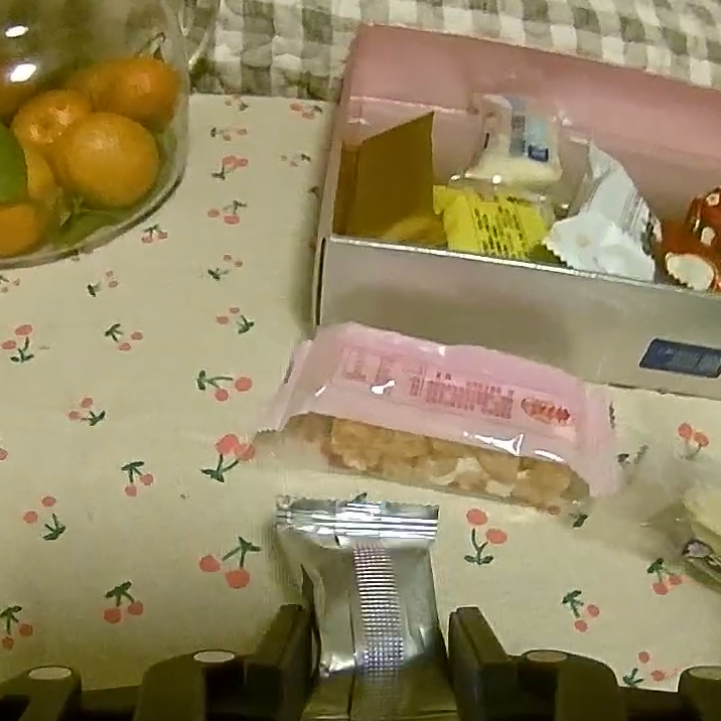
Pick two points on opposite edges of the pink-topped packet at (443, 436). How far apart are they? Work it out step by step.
Real size ≈ 4.2 cm
Edge pixels: (434, 487), (462, 346)
Size in the image = √((462 − 434)² + (487 − 346)²) = 144 px
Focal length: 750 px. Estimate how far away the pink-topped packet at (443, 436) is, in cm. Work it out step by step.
Depth = focal length × real size / size in the image = 750 × 4.2 / 144 = 21.9 cm
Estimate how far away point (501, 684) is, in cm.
10.8
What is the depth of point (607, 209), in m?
0.252
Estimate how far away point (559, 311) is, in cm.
22.7
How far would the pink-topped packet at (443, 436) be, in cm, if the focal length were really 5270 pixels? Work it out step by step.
Depth = focal length × real size / size in the image = 5270 × 4.2 / 144 = 153.7 cm
